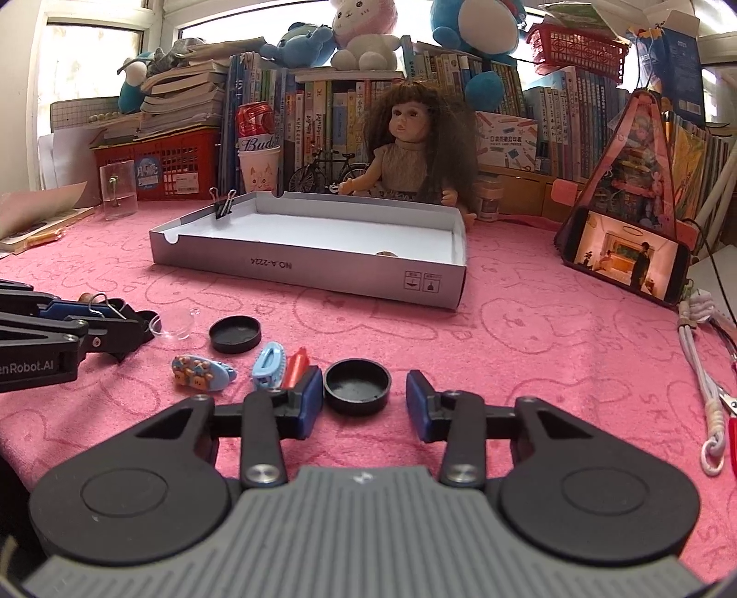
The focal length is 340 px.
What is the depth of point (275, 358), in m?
0.18
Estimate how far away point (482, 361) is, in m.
0.20
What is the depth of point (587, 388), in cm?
17.4
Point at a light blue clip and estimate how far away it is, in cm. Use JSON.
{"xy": [206, 374], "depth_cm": 15.8}
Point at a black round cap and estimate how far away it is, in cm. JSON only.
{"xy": [357, 385], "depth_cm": 15.7}
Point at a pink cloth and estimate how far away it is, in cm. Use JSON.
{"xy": [533, 326], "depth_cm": 24.2}
